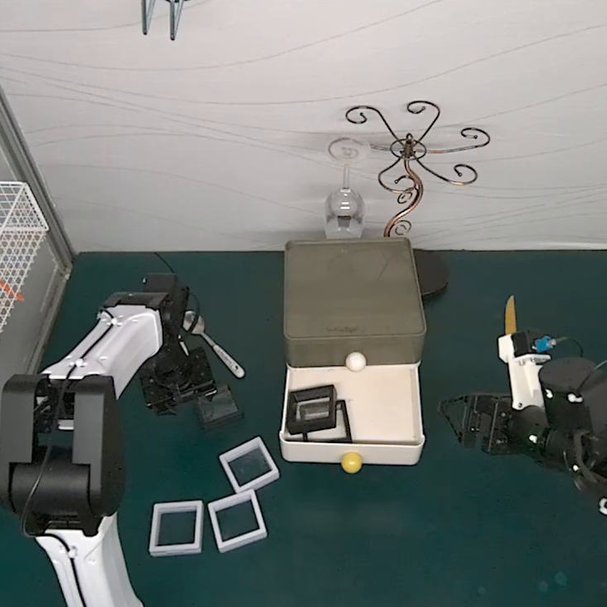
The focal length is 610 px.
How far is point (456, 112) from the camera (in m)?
1.00
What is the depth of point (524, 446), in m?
0.68
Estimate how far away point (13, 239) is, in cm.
74.4
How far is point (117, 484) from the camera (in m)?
0.56
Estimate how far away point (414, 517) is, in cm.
92.0
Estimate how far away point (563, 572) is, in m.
0.84
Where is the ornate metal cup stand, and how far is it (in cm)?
(410, 151), 94.6 cm
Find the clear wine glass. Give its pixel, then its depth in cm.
(344, 214), 98.9 cm
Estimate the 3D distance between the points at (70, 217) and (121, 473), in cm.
77.2
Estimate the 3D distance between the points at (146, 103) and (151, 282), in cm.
36.4
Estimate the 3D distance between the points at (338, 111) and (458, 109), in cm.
19.8
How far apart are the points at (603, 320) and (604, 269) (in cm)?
13.3
